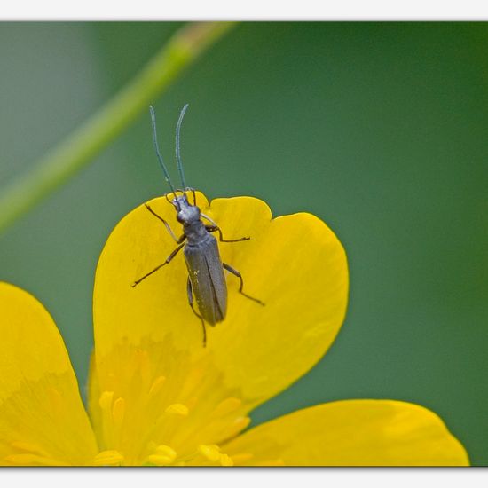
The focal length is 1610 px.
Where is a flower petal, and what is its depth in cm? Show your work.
Pixel: (247, 326)
Edges: (97, 281), (345, 303)
Span in pixels = √((345 − 97)² + (303 − 281)²) = 249 px
True span ≈ 1.4 cm
Depth = focal length × true span / span in pixels = 1610 × 1.4 / 249 = 9.1 cm
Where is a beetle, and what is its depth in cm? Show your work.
Pixel: (196, 246)
Edges: (150, 106), (205, 345)
Span in pixels = √((205 − 150)² + (345 − 106)²) = 245 px
True span ≈ 1.3 cm
Depth = focal length × true span / span in pixels = 1610 × 1.3 / 245 = 8.5 cm
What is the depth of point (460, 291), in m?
0.104
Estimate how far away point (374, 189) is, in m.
0.103
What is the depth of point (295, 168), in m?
0.101
